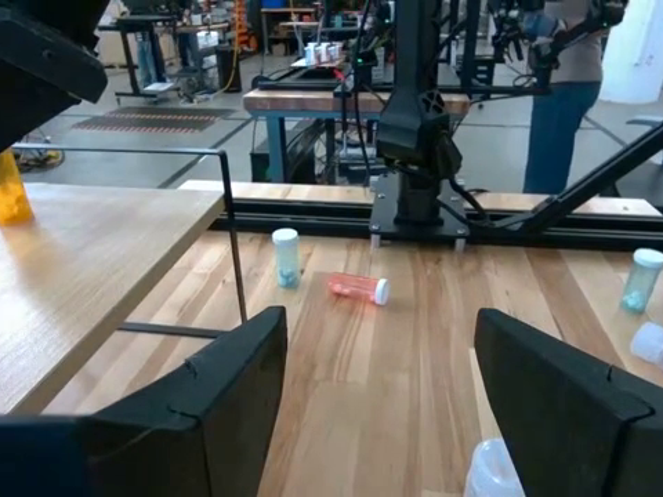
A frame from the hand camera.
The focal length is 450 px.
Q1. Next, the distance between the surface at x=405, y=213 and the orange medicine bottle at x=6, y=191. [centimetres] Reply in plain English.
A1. In the real scene, the surface at x=405, y=213 and the orange medicine bottle at x=6, y=191 are separated by 41.1 cm, point to point.

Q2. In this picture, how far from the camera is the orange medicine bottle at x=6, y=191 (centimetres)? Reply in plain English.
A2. The estimated depth of the orange medicine bottle at x=6, y=191 from the camera is 30.4 cm.

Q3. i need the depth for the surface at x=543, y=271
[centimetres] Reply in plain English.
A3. Relative to the camera, the surface at x=543, y=271 sits at a depth of 50.7 cm.

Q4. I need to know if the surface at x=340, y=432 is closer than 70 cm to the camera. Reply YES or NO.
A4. YES

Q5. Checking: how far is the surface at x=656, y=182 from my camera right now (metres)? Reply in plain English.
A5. The z-distance from the camera to the surface at x=656, y=182 is 1.660 m.

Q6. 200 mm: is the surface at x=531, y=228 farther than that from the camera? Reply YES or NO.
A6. YES

